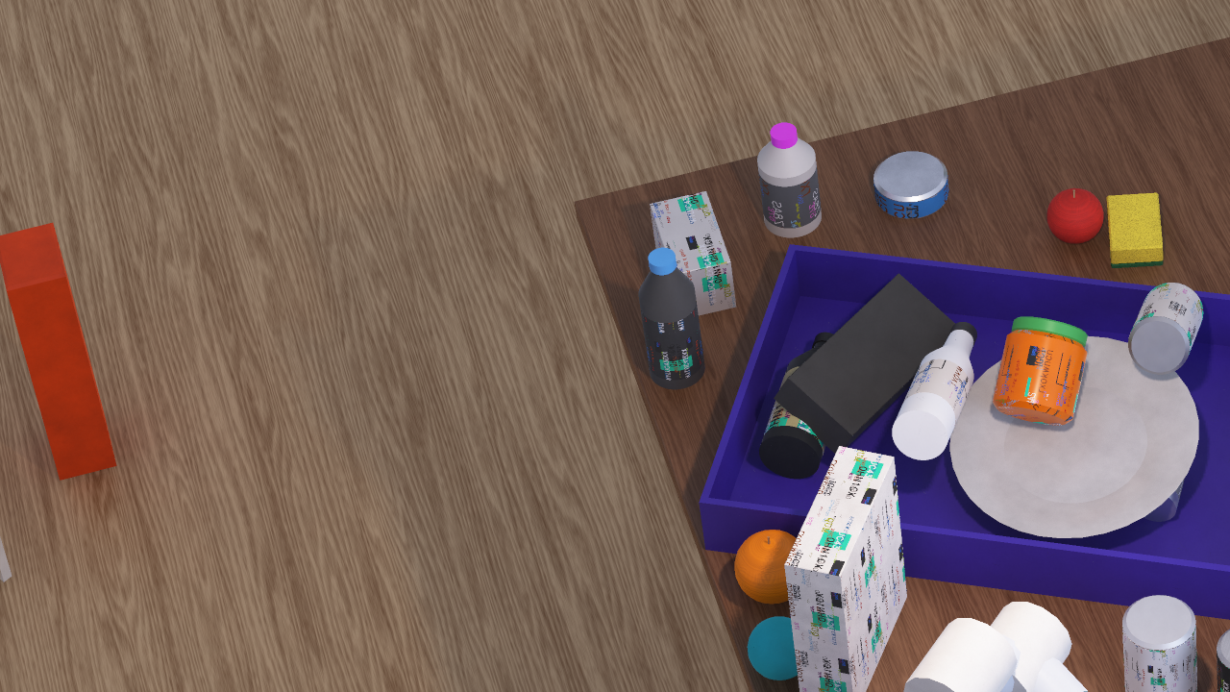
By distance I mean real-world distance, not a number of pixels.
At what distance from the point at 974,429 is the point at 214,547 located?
146.0 centimetres

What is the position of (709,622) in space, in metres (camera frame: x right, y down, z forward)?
(0.121, 0.355, 5.842)

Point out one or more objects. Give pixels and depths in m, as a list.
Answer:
- sponge (1135, 231): 5.127 m
- can (1160, 646): 4.589 m

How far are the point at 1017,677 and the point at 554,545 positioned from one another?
167.4 cm

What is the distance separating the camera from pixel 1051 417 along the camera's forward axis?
4.854 metres

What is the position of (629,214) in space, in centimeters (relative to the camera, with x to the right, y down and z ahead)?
(1.7, -15.2, 527.9)

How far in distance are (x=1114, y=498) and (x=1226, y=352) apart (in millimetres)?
282

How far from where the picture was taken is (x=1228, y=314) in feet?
16.363

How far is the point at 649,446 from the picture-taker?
607.5 centimetres

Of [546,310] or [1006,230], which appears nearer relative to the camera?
[1006,230]

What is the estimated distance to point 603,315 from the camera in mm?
6260

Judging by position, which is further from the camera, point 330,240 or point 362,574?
point 330,240

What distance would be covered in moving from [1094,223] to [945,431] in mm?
458

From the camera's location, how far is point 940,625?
4.784 meters

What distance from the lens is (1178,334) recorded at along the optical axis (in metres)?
4.844

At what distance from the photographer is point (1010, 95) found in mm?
5354

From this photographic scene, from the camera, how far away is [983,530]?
4.869 metres

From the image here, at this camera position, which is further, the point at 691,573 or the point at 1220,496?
the point at 691,573
